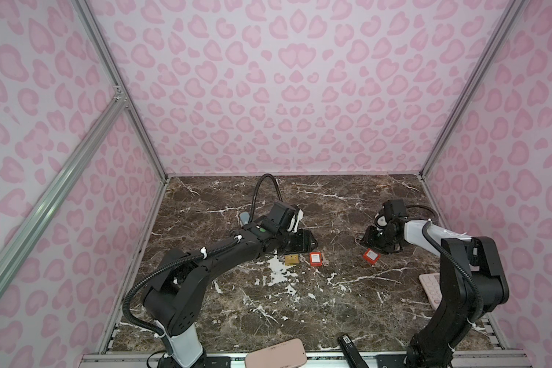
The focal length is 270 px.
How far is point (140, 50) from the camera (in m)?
0.86
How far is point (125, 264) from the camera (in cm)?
99.8
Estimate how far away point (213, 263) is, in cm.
51.2
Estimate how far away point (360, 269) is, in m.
0.94
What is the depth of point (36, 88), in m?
0.64
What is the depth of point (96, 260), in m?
0.84
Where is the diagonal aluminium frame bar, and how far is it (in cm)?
(1, 261), 53.5 cm
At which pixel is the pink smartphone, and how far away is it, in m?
(269, 362), 0.749 m
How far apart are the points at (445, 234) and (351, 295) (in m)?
0.41
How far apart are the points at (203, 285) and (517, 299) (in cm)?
91.0
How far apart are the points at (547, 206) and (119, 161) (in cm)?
129.4
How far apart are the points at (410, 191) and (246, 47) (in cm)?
85.7
